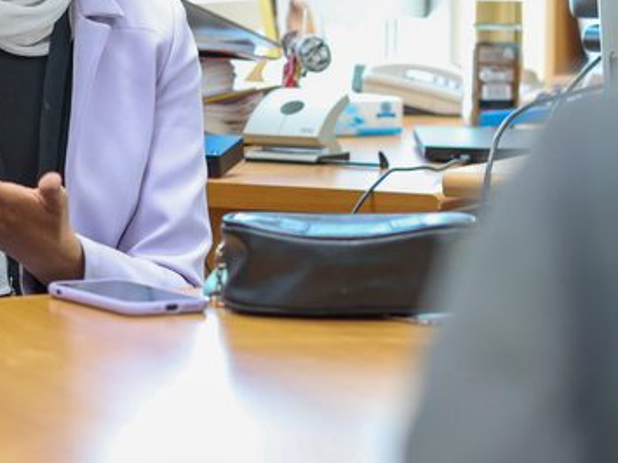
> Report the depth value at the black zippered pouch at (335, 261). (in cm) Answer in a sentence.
The camera is separated from the black zippered pouch at (335, 261) by 277.1 centimeters.
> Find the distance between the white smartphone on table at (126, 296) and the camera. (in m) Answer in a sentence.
The z-distance from the camera to the white smartphone on table at (126, 296) is 2.878 meters.
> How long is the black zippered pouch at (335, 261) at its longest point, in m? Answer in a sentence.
Based on the photo, the length of the black zippered pouch at (335, 261) is estimated at 0.227 meters.
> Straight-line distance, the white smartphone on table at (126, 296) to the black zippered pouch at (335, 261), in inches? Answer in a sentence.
The vector from the white smartphone on table at (126, 296) to the black zippered pouch at (335, 261) has a length of 8.4 inches.
